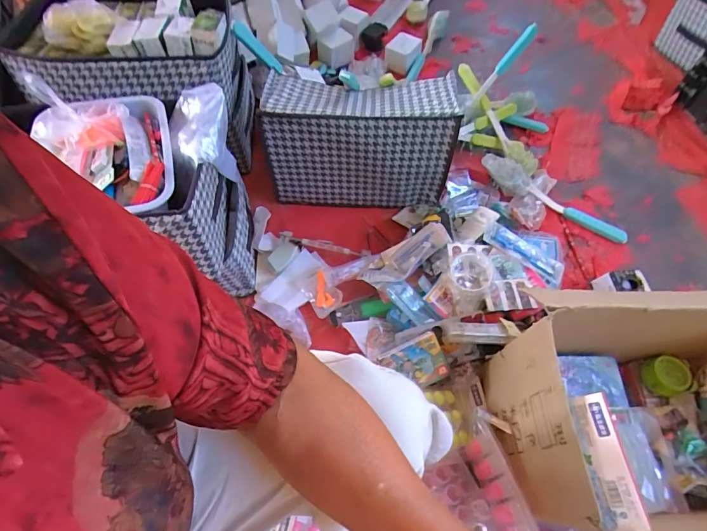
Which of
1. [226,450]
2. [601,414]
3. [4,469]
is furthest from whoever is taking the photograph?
[601,414]

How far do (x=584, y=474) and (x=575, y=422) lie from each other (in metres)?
0.059

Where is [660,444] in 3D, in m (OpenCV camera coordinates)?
(0.505, 0.294, 0.656)

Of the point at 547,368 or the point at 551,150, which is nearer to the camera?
the point at 547,368

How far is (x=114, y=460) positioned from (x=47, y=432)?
0.148 feet

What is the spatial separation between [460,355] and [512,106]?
767 millimetres

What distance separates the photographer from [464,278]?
2.621 feet

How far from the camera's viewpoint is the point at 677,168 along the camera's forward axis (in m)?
1.091

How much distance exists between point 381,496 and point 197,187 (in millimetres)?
510

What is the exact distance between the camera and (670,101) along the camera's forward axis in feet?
4.036

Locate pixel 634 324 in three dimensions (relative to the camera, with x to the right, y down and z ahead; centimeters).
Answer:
(43.6, 9.2, 61.9)

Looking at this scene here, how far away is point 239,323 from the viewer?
0.826 ft

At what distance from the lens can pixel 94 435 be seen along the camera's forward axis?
18.0 cm

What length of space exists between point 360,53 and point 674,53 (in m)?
1.106

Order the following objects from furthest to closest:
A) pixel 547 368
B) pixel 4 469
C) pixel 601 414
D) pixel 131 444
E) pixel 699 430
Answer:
pixel 699 430 → pixel 547 368 → pixel 601 414 → pixel 131 444 → pixel 4 469

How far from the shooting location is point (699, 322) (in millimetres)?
609

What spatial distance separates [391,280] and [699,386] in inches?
22.93

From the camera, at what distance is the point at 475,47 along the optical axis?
1.525 metres

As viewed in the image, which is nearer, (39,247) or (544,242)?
(39,247)

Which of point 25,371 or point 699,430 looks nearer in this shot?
point 25,371

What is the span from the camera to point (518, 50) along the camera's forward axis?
111.4cm

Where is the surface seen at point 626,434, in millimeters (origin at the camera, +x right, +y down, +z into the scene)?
(426, 264, 624)

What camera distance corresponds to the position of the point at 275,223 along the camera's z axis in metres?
1.050
